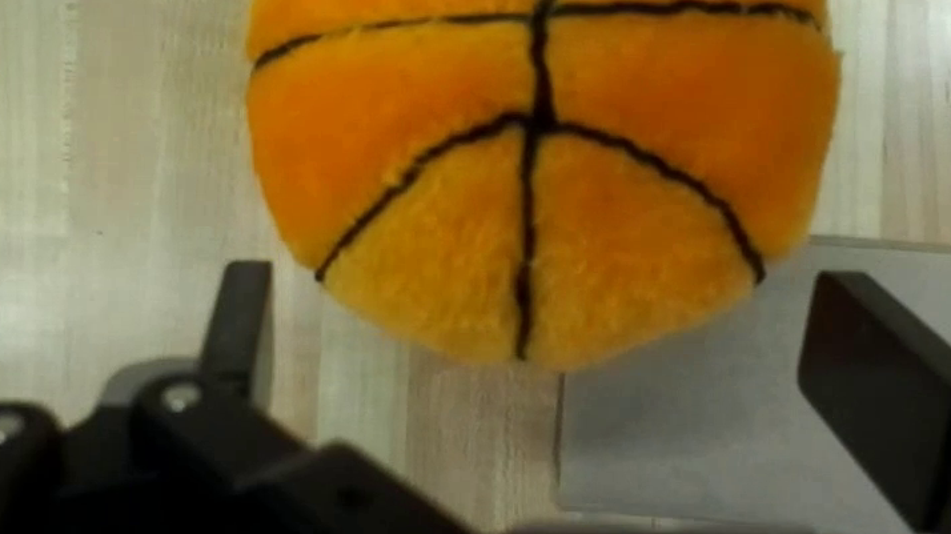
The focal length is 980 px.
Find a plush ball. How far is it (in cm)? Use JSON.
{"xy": [544, 89], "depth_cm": 18.2}
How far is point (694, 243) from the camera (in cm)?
18.9
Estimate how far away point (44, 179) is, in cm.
29.9
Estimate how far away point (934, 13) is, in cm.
27.4
